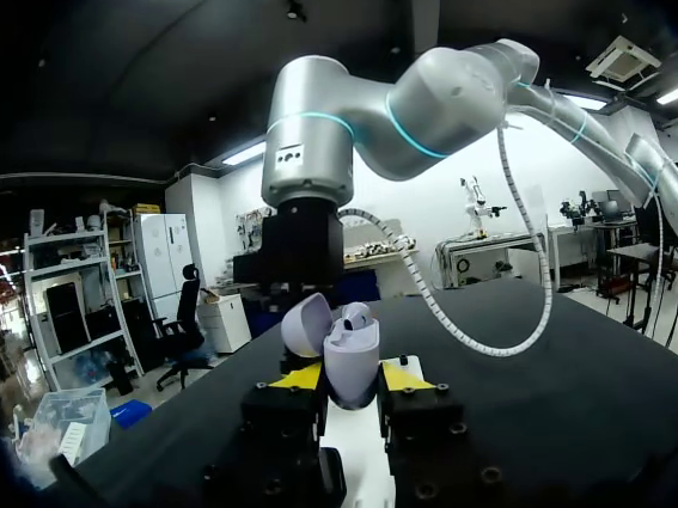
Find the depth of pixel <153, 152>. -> about 2.85 m
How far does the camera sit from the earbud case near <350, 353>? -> about 0.09 m
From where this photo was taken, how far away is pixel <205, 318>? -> about 2.54 m
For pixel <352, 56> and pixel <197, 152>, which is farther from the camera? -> pixel <197, 152>
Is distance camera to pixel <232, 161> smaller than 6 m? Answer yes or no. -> yes
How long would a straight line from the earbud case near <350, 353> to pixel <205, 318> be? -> about 2.97 m
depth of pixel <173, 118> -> about 2.61 m
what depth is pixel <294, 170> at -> about 0.21 m
